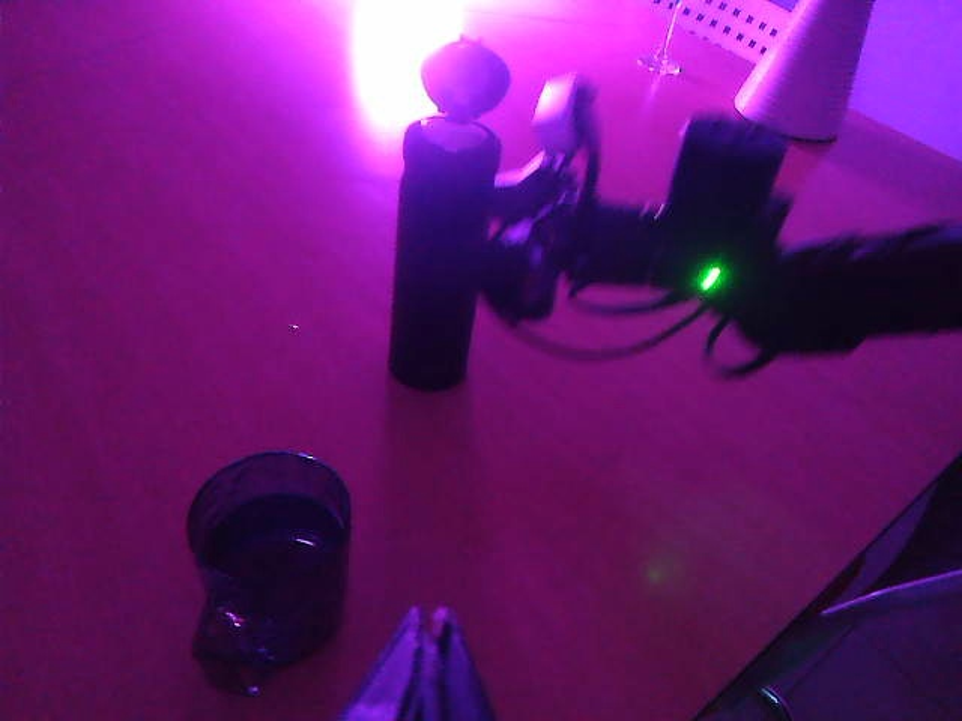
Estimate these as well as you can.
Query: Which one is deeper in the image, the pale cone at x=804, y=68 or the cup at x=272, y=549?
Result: the pale cone
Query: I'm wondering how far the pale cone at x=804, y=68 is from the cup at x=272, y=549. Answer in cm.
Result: 98.6 centimeters
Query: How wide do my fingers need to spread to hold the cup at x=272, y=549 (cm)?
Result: 7.2 centimeters
